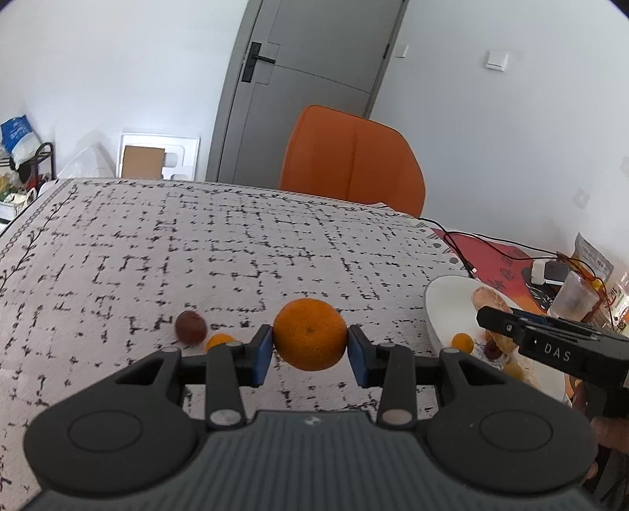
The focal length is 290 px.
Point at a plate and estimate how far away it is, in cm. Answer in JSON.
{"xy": [451, 313], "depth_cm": 30.2}
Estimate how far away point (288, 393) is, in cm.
19.0
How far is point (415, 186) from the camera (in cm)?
82.6
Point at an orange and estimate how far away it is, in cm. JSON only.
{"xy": [309, 329], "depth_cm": 13.8}
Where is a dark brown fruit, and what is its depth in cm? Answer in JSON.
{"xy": [191, 329], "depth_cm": 19.0}
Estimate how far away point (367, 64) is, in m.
1.419
